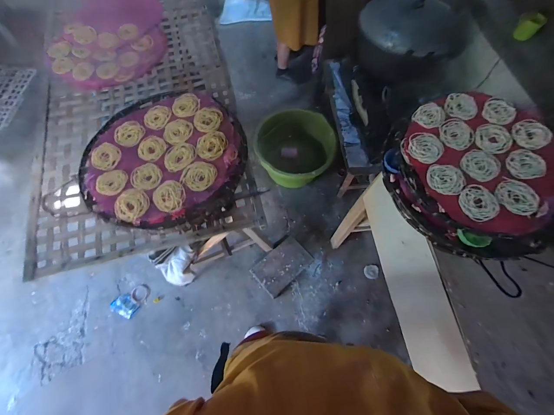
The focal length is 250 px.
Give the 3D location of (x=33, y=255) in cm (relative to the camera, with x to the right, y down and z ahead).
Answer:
(-60.2, 12.0, 61.2)

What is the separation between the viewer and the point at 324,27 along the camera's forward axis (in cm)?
156.0

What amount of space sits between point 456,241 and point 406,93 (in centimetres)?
84.2

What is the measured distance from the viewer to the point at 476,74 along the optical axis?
110.8 centimetres

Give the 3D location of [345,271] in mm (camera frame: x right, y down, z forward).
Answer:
(401, 375, 1441)

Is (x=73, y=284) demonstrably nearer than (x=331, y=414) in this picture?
No

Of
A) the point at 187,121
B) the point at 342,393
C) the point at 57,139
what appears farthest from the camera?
the point at 57,139

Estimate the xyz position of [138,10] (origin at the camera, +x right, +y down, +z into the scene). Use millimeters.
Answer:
(-563, -801, 1007)

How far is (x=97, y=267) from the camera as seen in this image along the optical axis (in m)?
1.48

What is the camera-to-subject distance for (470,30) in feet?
3.55

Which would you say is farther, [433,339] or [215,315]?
[215,315]

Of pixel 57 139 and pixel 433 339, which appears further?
pixel 57 139

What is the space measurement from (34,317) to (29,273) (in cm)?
121.8

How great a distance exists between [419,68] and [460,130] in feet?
2.23

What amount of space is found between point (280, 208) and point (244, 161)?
1.05 meters

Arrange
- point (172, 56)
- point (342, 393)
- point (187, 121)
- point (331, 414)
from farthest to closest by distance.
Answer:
point (172, 56), point (187, 121), point (342, 393), point (331, 414)

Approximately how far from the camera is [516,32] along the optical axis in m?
0.99

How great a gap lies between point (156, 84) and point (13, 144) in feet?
5.04

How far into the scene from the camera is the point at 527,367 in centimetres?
50.2

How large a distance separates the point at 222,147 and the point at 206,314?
1.13m

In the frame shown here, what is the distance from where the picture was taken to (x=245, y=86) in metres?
2.24

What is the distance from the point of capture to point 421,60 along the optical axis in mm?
1058

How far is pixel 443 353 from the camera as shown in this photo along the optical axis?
0.58 m
